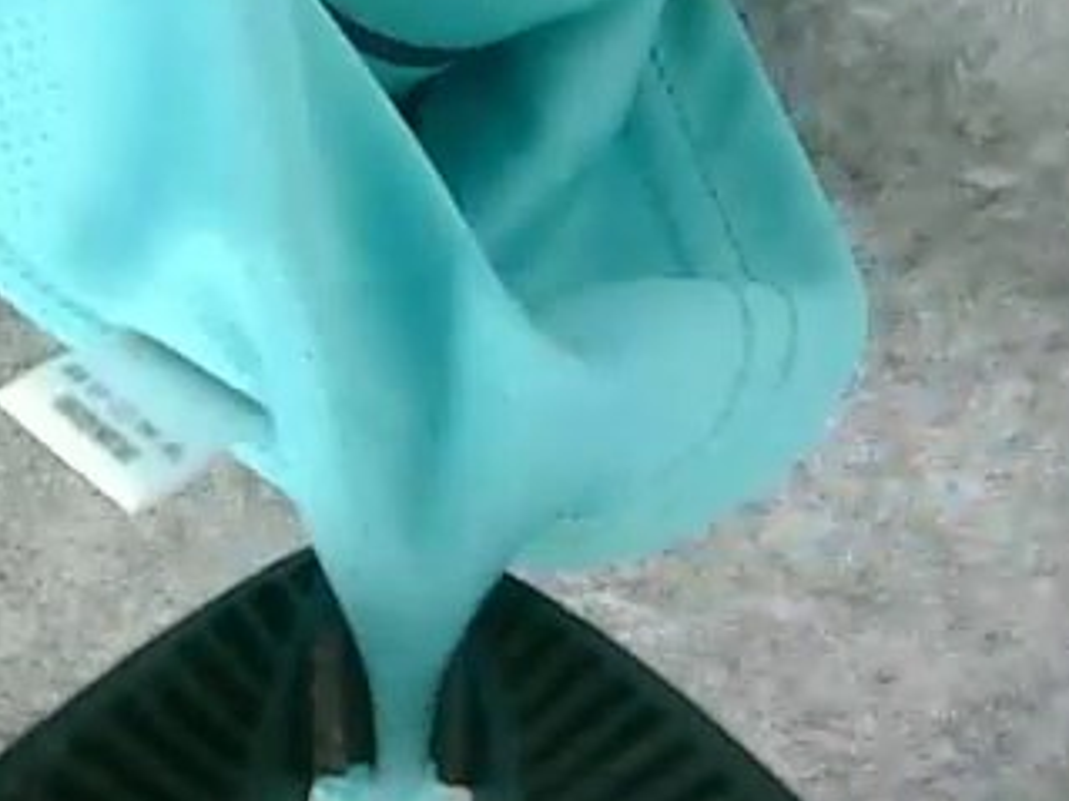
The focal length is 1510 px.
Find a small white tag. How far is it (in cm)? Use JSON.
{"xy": [129, 454], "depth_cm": 22.2}
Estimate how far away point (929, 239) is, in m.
0.202
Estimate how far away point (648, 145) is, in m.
0.180
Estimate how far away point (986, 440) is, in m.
0.216
